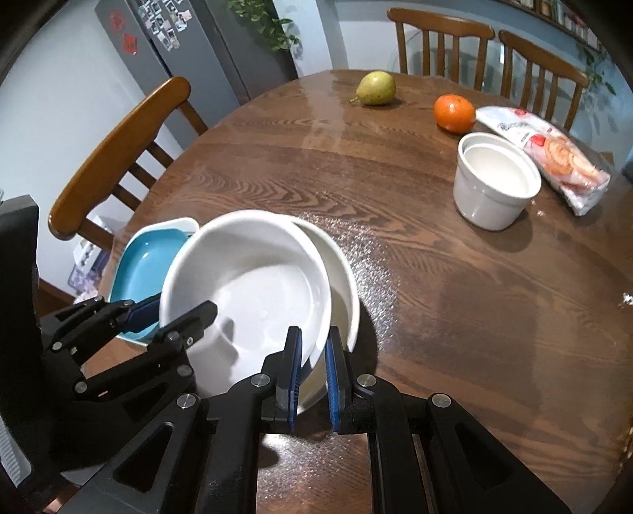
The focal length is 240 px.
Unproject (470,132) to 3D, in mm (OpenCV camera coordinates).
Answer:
(225, -199, 254)

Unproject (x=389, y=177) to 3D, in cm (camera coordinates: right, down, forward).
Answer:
(8.1, -10.2, 24.3)

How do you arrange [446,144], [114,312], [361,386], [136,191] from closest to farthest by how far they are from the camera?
[361,386]
[114,312]
[446,144]
[136,191]

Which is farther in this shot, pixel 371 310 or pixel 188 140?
pixel 188 140

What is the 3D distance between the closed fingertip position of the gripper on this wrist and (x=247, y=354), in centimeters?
6.4

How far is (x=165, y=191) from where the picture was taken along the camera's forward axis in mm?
340

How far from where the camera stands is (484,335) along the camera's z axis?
0.155 m

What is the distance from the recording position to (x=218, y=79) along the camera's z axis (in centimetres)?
79.2

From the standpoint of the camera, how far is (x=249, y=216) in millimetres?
148

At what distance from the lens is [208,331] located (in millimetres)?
166

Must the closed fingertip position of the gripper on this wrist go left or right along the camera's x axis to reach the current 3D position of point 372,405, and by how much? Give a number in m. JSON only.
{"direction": "right", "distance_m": 0.018}

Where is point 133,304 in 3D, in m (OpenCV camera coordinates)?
(-0.121, 0.023, 0.129)

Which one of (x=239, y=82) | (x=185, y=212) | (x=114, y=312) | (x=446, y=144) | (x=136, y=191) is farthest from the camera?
(x=136, y=191)

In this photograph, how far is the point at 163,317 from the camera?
0.462ft

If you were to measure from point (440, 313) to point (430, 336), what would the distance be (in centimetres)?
2.1

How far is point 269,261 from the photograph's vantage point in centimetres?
17.0

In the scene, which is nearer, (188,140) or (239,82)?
(239,82)

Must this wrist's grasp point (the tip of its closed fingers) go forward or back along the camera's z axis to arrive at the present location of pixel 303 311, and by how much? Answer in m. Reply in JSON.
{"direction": "forward", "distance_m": 0.027}

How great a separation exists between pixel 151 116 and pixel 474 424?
64.4 cm

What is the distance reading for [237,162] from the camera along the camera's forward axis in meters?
0.317

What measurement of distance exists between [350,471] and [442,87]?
57.8 centimetres

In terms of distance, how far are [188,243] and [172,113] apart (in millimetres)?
1620

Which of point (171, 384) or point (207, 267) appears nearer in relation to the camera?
point (171, 384)

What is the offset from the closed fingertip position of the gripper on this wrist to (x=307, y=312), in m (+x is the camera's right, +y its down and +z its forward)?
(-0.005, -0.010, 0.025)

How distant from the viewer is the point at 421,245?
7.92 inches

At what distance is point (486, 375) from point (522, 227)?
0.513 feet

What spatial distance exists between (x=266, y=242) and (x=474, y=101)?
17.83 inches
